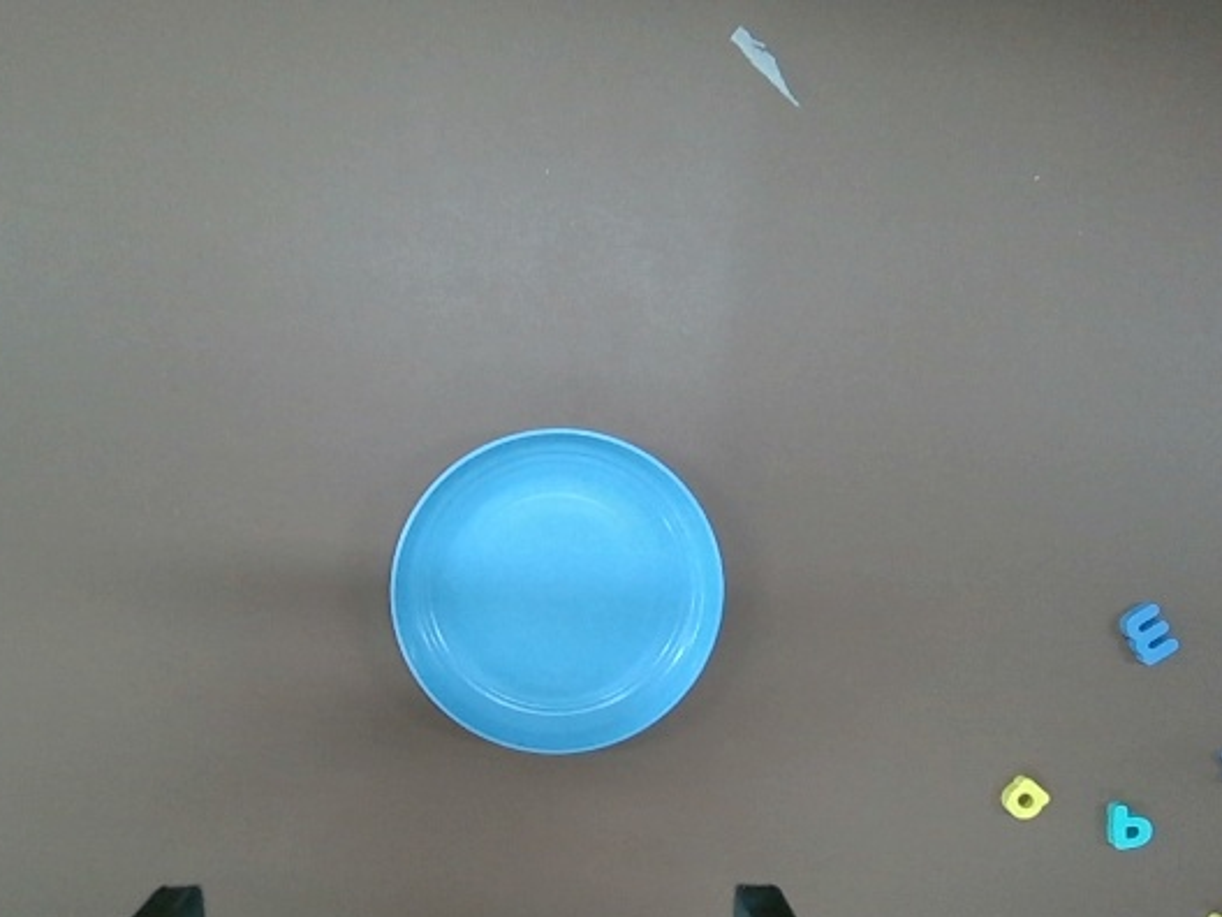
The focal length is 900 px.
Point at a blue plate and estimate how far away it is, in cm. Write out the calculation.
Location: (558, 589)
Edge pixels: (392, 591), (723, 591)
Span in the image = 723 - 392 = 331 px
Physical span ≈ 19.6 cm
Distance from the camera = focal length · physical span / span in the image = 900 · 19.6 / 331 = 53.3 cm
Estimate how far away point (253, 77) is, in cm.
50.3
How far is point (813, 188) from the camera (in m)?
0.518
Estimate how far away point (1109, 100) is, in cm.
51.1
